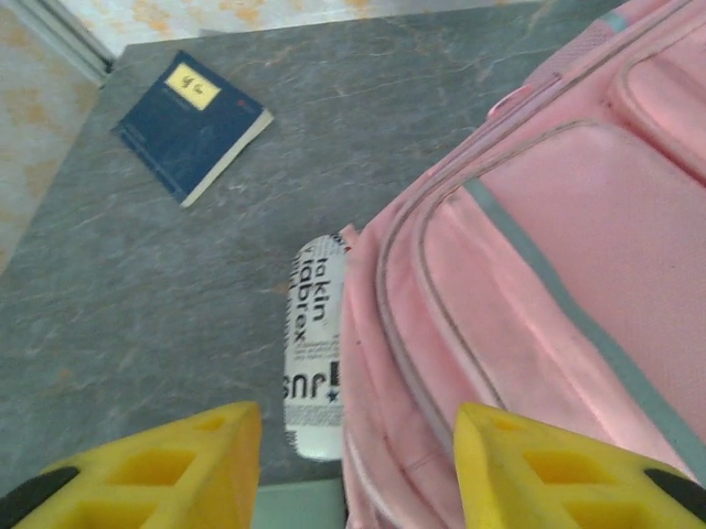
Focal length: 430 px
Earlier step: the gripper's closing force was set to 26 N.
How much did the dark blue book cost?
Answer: The photo doesn't show a price, so I can't tell what it cost.
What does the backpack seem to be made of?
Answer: Woven fabric
Let me know the depth of the white lettered roll at 314,353. In cm, please. Say it as you would aloud.
Answer: Twenty-nine centimetres
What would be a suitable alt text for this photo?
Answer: A yellow two-fingered gripper above a dark grey surface with a pink backpack, a blue book and a white case printed with black lettering.
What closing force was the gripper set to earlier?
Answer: 26 N
What's the depth of the spot at pixel 551,136 in this frame (cm)? Say it as you would aloud.
Answer: Twenty-five centimetres
